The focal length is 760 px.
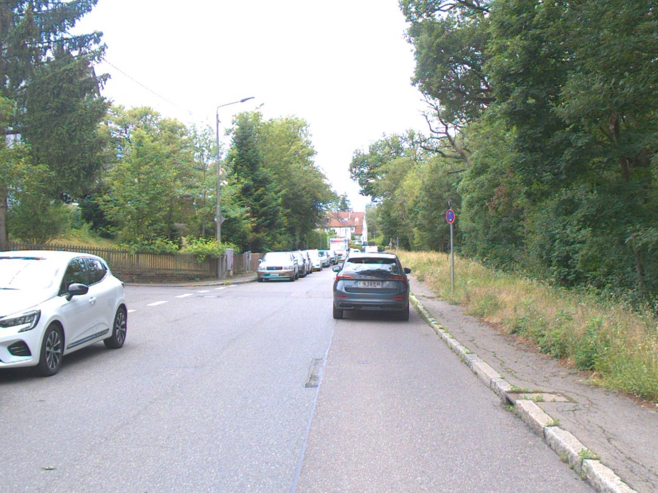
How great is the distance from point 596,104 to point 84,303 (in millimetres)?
8859

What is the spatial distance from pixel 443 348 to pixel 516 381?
390cm

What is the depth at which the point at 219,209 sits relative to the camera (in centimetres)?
3591

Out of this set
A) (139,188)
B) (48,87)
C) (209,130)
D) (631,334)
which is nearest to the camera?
(631,334)

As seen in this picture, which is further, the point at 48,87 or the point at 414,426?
the point at 48,87

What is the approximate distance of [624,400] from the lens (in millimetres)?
7573

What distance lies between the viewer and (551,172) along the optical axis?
18768 millimetres

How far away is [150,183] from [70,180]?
4.25 m

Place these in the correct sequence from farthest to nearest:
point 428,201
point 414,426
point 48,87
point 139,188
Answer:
point 428,201, point 139,188, point 48,87, point 414,426

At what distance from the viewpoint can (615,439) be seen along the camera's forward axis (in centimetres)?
582

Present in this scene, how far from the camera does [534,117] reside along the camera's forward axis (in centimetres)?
1945

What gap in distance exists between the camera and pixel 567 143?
18953 mm

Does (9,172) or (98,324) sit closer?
(98,324)

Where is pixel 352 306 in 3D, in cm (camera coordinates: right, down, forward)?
(50, 121, 1613)

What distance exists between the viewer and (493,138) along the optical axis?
44.2m

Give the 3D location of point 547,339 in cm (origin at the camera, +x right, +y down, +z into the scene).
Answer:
(324, 133, 1113)

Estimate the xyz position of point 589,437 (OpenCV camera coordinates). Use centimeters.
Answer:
(205, 143, 585)

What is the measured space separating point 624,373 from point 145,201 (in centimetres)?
2523

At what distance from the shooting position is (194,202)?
40516 millimetres

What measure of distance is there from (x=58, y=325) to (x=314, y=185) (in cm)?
6075

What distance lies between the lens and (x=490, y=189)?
42114 mm

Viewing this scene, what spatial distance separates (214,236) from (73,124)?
1597 cm

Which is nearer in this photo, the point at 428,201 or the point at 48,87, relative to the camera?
the point at 48,87
